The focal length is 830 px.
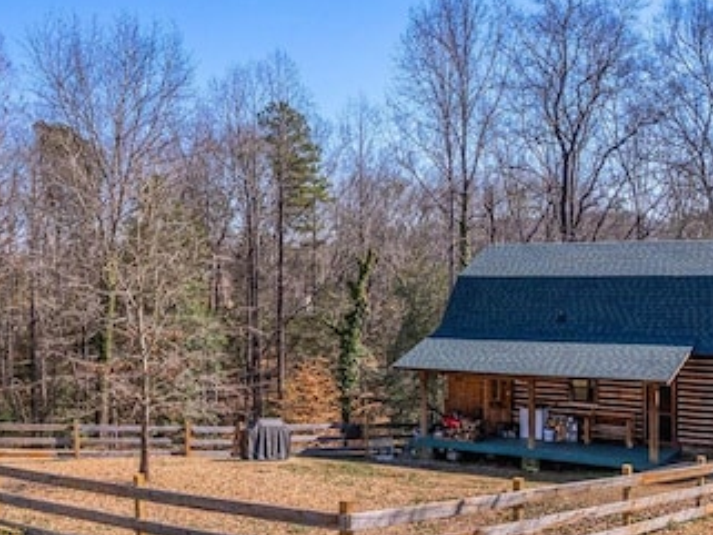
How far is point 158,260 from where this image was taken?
22.5m

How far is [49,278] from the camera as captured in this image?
32.8 meters

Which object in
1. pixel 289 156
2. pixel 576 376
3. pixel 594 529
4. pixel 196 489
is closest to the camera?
pixel 594 529

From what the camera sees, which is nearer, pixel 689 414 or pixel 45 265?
pixel 689 414

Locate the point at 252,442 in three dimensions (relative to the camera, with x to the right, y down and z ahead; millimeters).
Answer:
(-2908, 4899, 23178)

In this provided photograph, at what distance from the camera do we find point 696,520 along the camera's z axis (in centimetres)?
1279

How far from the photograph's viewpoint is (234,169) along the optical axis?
35178 millimetres

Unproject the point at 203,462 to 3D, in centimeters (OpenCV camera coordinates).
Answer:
(-415, 530, 2251)

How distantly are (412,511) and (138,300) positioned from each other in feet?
41.7

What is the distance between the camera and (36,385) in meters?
27.8

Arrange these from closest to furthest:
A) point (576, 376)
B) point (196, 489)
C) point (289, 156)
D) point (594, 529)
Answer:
1. point (594, 529)
2. point (196, 489)
3. point (576, 376)
4. point (289, 156)

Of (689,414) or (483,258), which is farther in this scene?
(483,258)

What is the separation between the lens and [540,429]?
22.4 metres

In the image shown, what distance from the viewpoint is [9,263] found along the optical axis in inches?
1200

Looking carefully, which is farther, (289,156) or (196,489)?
(289,156)

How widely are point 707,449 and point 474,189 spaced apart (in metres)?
19.0

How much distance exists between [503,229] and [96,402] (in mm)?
22970

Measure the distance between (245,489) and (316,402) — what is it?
39.1 ft

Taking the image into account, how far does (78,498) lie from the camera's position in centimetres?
1604

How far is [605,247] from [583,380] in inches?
198

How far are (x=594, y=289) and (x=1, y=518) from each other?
17.3m

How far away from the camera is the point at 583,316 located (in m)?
23.7

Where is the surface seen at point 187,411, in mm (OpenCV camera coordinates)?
(-5323, 4563, 26271)
